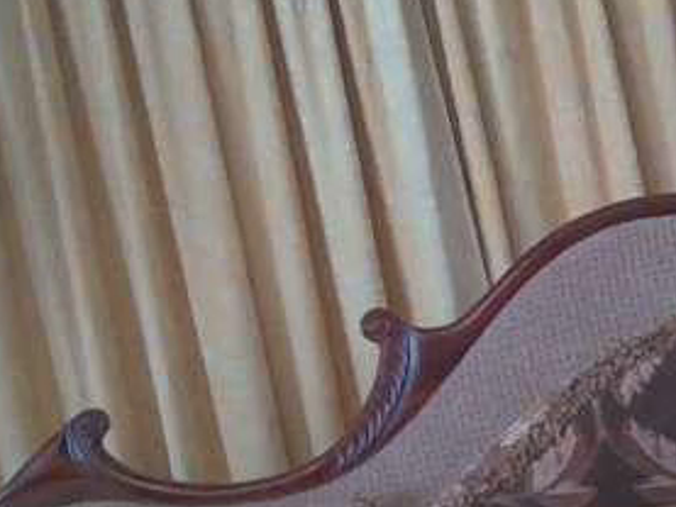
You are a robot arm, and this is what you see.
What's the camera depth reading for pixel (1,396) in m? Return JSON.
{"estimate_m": 2.36}
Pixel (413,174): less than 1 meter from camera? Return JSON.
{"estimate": false}
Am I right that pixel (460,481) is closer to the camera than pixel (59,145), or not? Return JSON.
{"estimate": true}
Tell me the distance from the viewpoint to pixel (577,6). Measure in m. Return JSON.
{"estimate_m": 2.28}
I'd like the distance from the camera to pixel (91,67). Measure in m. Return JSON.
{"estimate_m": 2.37}
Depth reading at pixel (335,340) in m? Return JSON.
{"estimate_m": 2.28}
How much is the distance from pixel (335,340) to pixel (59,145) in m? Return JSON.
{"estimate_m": 0.79}
